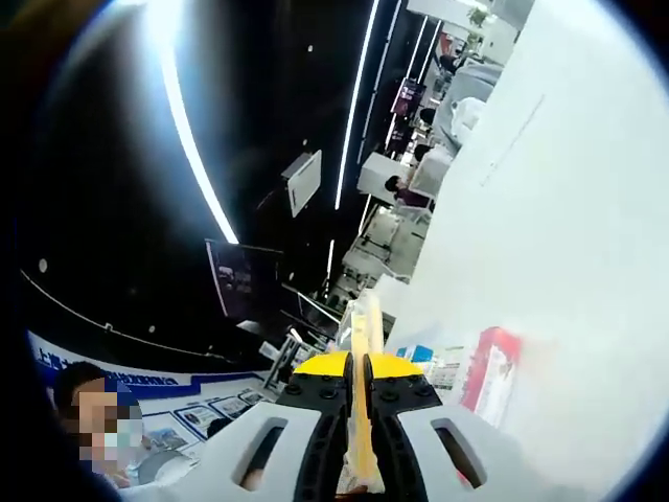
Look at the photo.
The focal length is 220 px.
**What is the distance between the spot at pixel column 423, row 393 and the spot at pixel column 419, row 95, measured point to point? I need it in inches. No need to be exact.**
It's about 142 inches.

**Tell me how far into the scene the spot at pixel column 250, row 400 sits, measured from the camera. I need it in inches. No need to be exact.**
106 inches from the camera.

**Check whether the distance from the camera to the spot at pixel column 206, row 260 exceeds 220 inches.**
no

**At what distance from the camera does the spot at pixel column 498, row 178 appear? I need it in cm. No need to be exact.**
Estimated at 39 centimetres.

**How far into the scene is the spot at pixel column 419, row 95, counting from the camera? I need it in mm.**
I'd say 2593 millimetres.

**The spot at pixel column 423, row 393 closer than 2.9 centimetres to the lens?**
no

